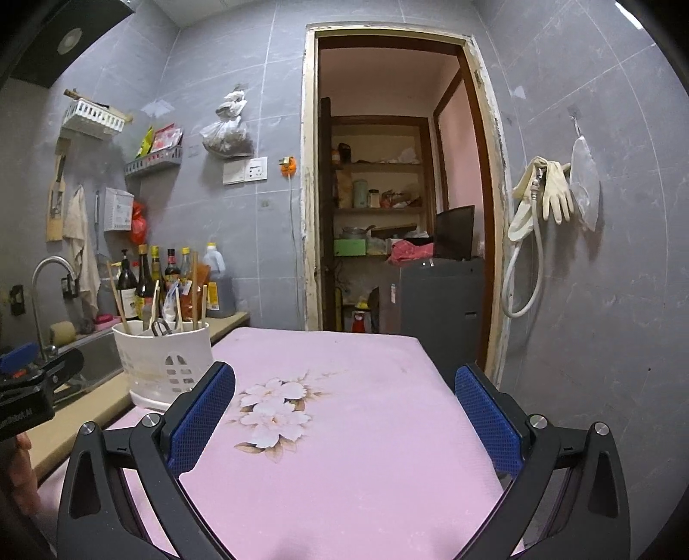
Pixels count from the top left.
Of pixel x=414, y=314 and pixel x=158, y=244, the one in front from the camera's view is pixel x=158, y=244.
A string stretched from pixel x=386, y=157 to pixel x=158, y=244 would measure 1.90 m.
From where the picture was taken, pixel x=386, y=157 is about 2.08 m away.
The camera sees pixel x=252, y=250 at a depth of 0.88 m.
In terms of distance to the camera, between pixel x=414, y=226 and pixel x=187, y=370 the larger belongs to pixel x=414, y=226.
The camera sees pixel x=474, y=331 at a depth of 1.28 m.
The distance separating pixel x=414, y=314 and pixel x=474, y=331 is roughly 0.37 m.
